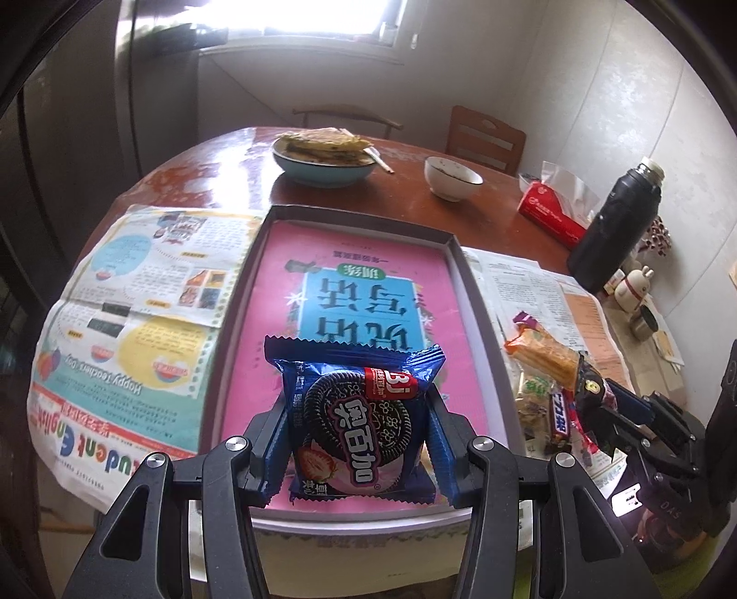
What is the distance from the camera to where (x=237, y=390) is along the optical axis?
192 mm

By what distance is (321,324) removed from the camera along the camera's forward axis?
246 millimetres

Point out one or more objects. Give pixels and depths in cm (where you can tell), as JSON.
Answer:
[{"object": "colourful newspaper", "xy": [133, 312], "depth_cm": 21.5}, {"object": "white bowl", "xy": [451, 178], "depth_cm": 43.4}, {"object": "blue Oreo packet", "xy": [356, 410], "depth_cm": 9.7}, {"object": "shallow box", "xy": [474, 294], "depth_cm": 28.0}, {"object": "red tissue pack", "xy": [549, 212], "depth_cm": 50.4}, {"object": "black thermos", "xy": [612, 225]}]

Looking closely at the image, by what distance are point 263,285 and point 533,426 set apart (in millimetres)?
290

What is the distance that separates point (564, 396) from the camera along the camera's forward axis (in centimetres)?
24.1

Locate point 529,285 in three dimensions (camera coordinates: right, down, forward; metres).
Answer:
(0.249, -0.045, 0.371)

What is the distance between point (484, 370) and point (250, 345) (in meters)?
0.21

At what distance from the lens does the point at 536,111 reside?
2.938 feet

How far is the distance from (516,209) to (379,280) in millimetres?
488

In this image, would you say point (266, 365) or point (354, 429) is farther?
point (266, 365)

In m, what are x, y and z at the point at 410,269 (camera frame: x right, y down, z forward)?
(0.053, -0.053, 0.317)

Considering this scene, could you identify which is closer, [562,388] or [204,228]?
[562,388]

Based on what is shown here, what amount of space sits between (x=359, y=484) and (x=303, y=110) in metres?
1.35

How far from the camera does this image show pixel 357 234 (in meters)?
0.33

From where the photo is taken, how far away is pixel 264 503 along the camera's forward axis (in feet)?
0.21

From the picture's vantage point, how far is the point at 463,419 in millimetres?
91

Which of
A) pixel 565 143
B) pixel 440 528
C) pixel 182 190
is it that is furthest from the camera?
pixel 565 143

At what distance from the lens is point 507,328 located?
1.012ft
